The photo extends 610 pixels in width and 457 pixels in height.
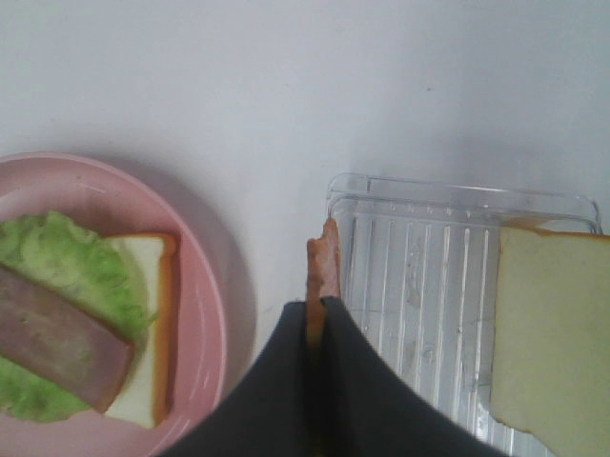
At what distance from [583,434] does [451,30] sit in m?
0.220

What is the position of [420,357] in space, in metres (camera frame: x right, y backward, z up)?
(0.071, -0.291, -0.089)

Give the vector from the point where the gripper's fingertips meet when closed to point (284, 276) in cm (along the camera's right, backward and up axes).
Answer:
(-1.2, -16.7, -0.8)

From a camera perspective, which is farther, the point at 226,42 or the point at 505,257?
the point at 226,42

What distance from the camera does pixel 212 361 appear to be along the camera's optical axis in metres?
0.277

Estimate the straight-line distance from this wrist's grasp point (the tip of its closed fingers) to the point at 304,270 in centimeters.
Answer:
16.7

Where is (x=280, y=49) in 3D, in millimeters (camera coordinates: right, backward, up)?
(-14, -290, 99)

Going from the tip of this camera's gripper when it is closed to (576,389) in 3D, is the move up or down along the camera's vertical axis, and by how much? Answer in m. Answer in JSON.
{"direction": "down", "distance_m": 0.045}

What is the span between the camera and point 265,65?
0.290 metres

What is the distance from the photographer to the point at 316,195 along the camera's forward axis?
0.287 m

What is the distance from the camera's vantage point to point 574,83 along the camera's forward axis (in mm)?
282

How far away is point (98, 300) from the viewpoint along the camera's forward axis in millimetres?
259

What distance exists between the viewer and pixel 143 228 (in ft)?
0.936

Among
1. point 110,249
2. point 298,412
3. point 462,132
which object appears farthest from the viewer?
point 462,132

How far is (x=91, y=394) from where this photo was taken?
251 millimetres

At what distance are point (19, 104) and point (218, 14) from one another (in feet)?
0.442

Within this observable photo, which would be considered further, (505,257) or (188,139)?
(188,139)

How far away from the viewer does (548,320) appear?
0.227 meters

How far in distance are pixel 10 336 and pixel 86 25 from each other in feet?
0.614

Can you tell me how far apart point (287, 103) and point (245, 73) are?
0.103 ft

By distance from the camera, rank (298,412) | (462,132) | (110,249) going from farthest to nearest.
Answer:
(462,132) > (110,249) > (298,412)

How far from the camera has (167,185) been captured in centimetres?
29.2

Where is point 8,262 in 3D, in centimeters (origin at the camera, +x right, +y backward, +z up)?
(-16.4, -26.6, -2.8)

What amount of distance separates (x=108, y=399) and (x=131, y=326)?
1.50 inches

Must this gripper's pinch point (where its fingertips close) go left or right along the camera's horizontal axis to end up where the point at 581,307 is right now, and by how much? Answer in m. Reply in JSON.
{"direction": "right", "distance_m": 0.117}

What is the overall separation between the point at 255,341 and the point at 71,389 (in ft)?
0.329

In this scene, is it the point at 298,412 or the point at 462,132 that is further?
the point at 462,132
